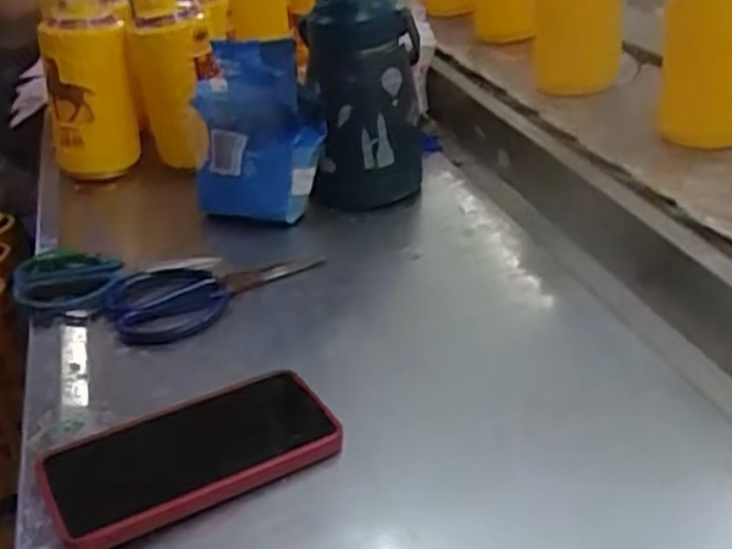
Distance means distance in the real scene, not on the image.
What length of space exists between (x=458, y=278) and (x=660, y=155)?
0.26 metres

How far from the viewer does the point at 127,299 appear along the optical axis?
651mm

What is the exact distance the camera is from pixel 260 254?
0.73 metres

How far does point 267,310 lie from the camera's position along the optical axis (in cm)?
64.4

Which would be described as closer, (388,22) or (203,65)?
(388,22)

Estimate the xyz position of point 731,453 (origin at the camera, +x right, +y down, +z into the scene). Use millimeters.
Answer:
(211, 104, 485)

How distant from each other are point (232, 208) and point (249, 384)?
0.28m

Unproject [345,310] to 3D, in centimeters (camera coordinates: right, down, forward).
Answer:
(-1.6, 2.8, 63.6)

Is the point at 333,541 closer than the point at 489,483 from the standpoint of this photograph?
Yes

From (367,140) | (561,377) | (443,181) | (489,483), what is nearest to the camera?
(489,483)

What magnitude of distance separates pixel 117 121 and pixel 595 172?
0.47 meters

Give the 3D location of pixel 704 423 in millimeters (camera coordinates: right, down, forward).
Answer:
(204, 90, 505)

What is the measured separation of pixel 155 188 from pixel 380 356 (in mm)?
398

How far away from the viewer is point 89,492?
489 millimetres

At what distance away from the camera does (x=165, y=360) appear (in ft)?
1.94

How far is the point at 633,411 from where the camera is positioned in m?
0.52

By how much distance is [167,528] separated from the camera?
44.5 centimetres

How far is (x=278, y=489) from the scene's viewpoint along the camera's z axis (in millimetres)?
468

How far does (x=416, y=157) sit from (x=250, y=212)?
16.7 cm

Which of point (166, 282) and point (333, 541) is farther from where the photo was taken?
point (166, 282)

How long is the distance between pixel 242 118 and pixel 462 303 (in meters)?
0.28

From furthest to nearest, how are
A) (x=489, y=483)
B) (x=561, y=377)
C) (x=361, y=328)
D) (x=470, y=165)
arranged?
(x=470, y=165)
(x=361, y=328)
(x=561, y=377)
(x=489, y=483)

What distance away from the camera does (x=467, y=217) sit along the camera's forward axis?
762 millimetres
